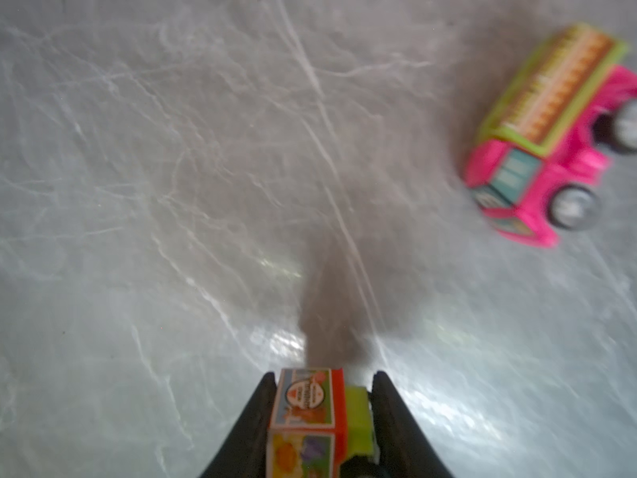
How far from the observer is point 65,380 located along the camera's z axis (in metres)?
0.14

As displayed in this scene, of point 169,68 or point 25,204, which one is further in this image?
point 25,204

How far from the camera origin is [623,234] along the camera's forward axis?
0.09 metres

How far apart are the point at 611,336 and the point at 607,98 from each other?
3.30 inches

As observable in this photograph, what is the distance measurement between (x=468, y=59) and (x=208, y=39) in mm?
95

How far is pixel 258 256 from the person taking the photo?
114 mm

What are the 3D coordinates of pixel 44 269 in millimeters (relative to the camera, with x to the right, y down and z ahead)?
(-131, 14, 132)

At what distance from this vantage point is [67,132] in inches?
4.64

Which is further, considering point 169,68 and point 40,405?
point 40,405

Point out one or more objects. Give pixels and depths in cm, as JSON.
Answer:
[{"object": "pink toy car", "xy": [565, 136], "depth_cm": 6.7}]

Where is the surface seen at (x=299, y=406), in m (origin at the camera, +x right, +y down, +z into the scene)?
(-0.005, 0.043, 0.075)

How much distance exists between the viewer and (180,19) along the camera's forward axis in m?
0.10

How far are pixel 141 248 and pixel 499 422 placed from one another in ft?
0.56

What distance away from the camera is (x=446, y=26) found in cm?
8.9

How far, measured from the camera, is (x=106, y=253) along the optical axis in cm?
12.5

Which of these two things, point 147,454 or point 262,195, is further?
point 147,454

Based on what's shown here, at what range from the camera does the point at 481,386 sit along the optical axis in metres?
0.11

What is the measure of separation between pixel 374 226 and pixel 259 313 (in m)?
0.06
